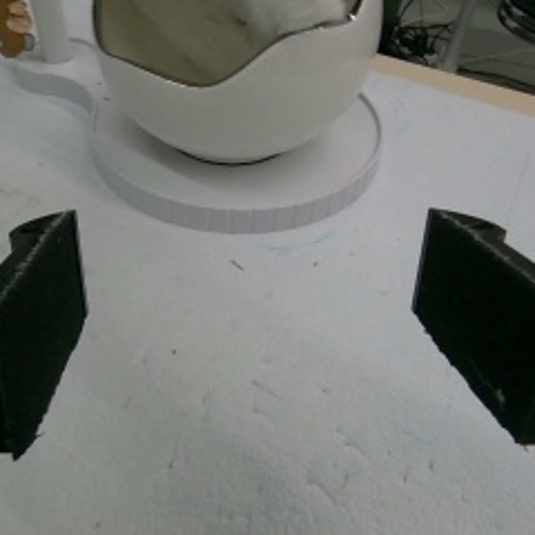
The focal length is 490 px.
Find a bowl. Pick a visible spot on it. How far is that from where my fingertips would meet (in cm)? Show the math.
Where the fingertips would meet: at (249, 295), depth ≈ 11.2 cm
Bowl: at (237, 94), depth ≈ 19.2 cm
Ahead = object depth - fingertip depth = 19.2 - 11.2 = 8.0 cm
Right of the fingertips ≈ 0.2 cm
Down from the fingertips ≈ -7.5 cm
Straight-line distance = √(ahead² + right² + down²) = √(8.0² + 0.2² + (-7.5)²) = 11.0 cm
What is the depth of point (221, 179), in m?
0.243
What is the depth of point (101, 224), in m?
0.239
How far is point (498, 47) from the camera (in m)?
1.817
